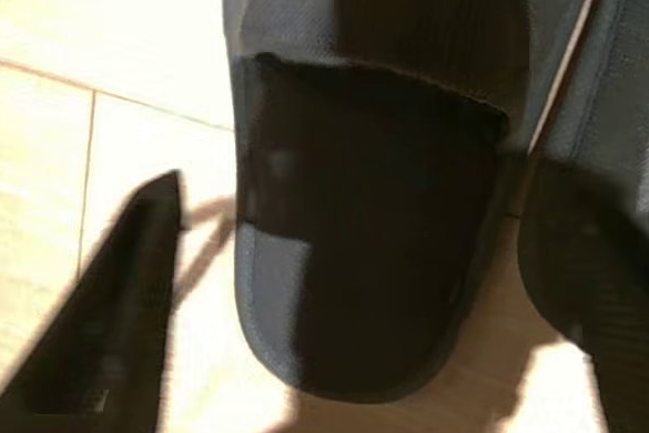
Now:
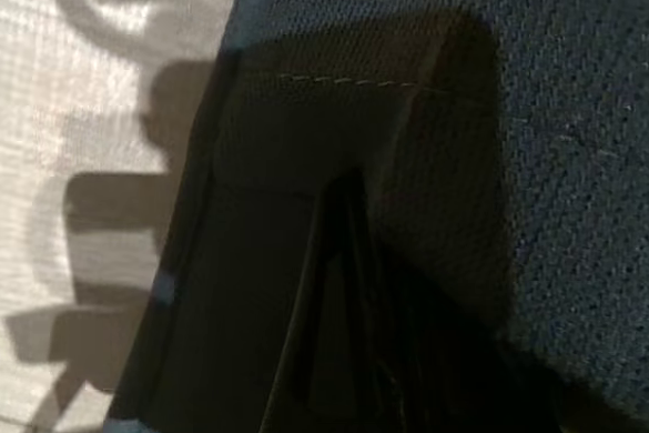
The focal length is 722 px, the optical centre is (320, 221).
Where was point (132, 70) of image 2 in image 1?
out of view
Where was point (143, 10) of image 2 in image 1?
out of view
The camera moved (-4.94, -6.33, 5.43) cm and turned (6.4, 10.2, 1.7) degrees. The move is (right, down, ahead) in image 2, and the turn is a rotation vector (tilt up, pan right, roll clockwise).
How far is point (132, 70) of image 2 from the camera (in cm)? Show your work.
Same point in image 1: out of view, so can't triangulate
Depth ≈ 14.1 cm
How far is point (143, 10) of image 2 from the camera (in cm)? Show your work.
Same point in image 1: out of view, so can't triangulate
Depth ≈ 13.7 cm
